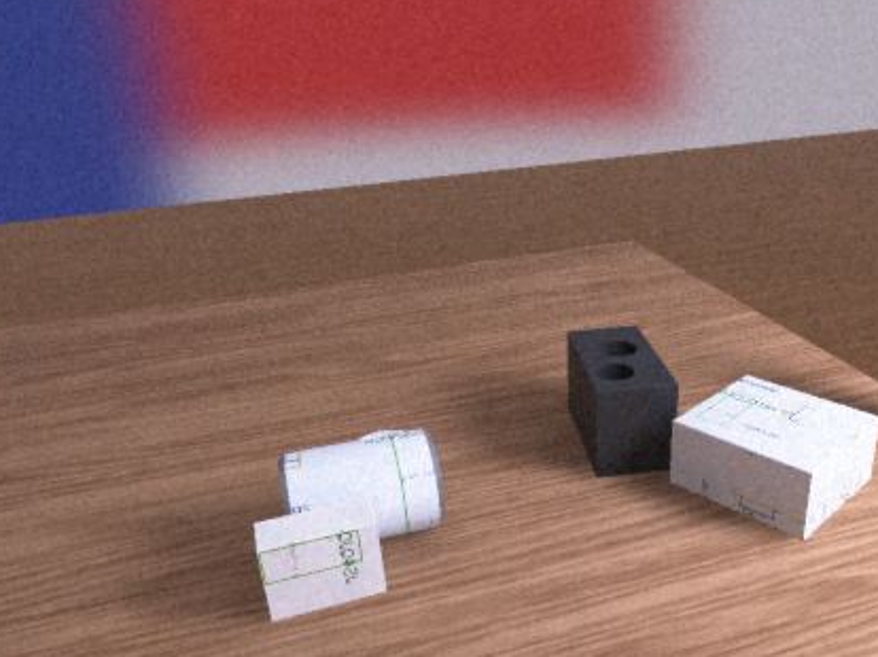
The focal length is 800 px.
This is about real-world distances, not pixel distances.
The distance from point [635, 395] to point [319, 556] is 26.9 centimetres.
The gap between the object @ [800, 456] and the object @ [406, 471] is 18.6 centimetres.
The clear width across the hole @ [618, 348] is 3.3 centimetres.
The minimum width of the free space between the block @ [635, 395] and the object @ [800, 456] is 0.8 centimetres.
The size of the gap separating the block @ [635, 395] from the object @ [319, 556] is 19.4 centimetres.
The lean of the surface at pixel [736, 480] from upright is 0 deg.
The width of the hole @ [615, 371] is 3.2 centimetres.
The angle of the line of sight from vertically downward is 68 deg.
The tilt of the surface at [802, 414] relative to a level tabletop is 0 deg.
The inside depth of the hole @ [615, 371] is 1.1 centimetres.
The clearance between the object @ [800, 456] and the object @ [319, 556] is 24.1 centimetres.
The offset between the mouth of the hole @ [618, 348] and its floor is 1.0 centimetres.
